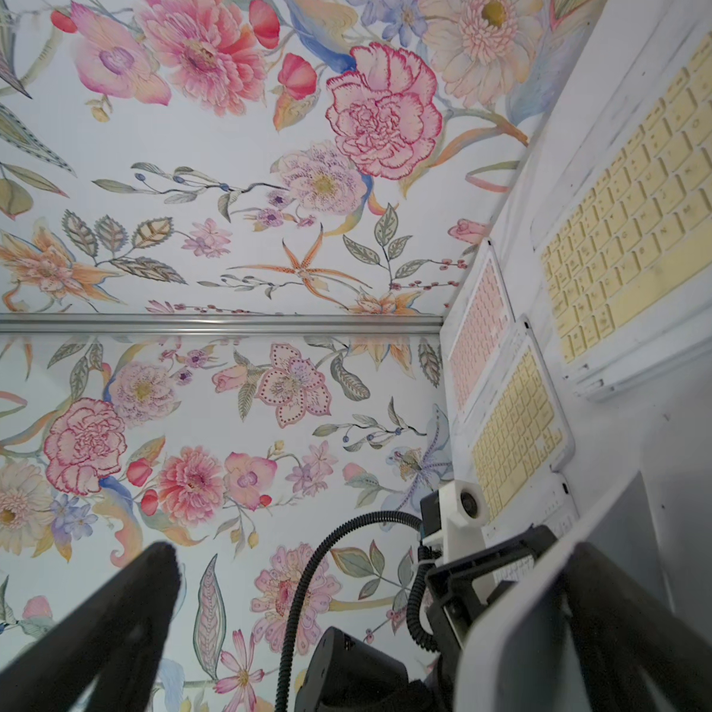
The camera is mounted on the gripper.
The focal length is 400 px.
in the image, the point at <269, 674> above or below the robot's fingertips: below
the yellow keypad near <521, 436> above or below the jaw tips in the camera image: above
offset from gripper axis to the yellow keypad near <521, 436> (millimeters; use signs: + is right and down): [160, 184]
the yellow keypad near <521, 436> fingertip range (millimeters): 368
